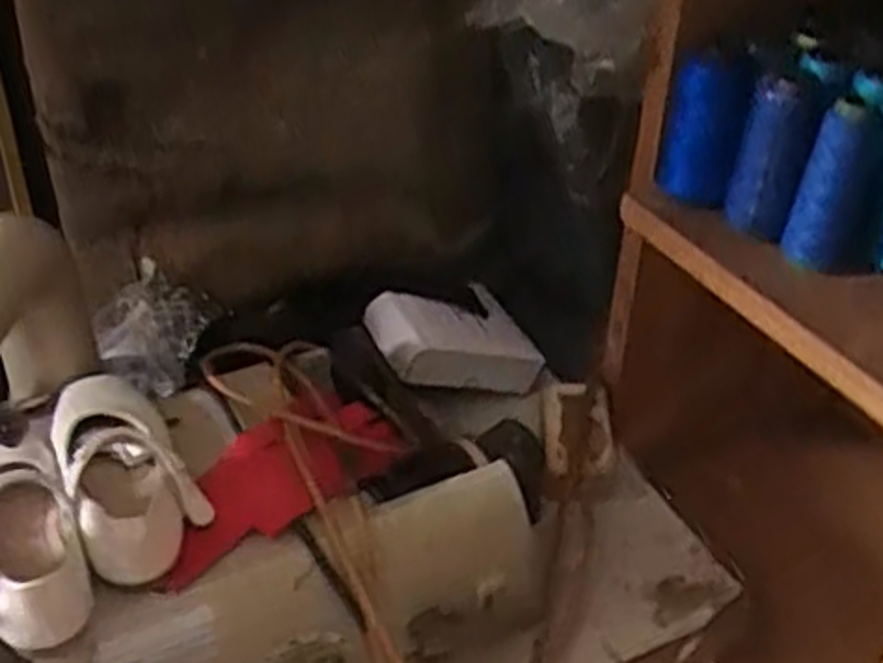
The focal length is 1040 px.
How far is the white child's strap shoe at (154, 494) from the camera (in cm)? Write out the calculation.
Edges: (67, 384), (169, 569)
Actual span across the view ≈ 14.1 cm
Span in pixels = √((169 − 67)² + (569 − 384)²) = 211 px
Depth = focal length × actual span / span in pixels = 1040 × 14.1 / 211 = 69.5 cm
